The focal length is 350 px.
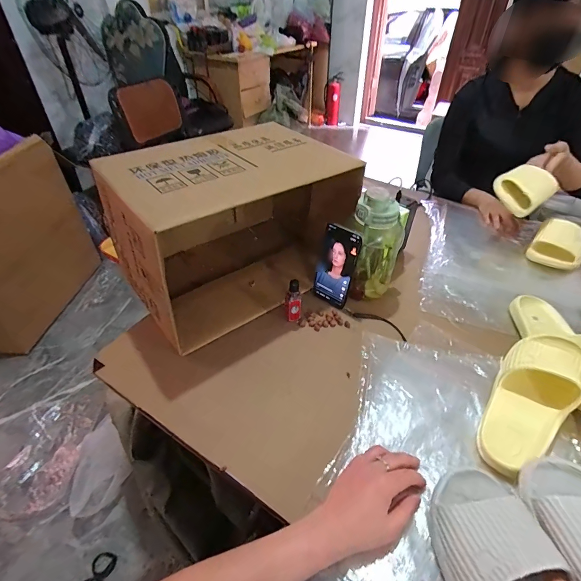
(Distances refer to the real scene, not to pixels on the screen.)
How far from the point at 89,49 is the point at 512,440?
2.245 meters

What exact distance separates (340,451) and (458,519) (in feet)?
0.498

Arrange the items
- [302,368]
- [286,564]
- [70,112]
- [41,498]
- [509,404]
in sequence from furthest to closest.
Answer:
1. [70,112]
2. [41,498]
3. [302,368]
4. [509,404]
5. [286,564]

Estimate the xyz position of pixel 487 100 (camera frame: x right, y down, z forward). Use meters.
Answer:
(0.563, -0.541, 1.007)

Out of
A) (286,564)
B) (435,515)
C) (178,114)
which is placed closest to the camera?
(286,564)

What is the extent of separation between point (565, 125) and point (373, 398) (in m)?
0.973

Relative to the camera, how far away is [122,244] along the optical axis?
0.604 m

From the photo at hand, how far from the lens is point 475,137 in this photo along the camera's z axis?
1021 millimetres

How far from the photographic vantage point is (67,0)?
1.492 meters

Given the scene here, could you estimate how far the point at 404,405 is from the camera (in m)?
0.534

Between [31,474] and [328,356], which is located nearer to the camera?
[328,356]

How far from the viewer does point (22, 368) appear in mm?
1505

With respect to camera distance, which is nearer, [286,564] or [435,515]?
[286,564]

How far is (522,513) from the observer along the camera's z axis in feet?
1.303

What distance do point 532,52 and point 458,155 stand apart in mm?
281

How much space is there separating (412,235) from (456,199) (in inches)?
13.56

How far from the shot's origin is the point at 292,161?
59.1 centimetres

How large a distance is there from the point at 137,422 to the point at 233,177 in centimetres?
65.9

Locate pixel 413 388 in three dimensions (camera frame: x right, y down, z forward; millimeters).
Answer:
(193, 155, 555)

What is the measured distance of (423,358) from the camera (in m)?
0.598

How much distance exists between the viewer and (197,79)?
2475mm

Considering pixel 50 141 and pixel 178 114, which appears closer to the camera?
pixel 50 141

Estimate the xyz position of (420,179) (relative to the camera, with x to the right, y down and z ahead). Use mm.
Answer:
(568, -487, 1546)
